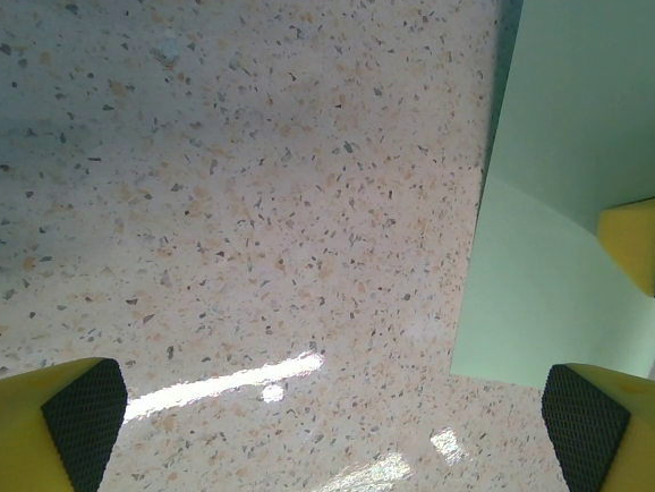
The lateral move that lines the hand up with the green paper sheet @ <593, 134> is 11.4 cm right.
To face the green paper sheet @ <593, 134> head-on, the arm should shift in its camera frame up.
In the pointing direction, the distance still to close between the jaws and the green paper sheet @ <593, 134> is 12.5 cm.
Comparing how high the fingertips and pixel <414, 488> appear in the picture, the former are higher.
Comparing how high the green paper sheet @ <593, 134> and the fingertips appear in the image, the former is higher.
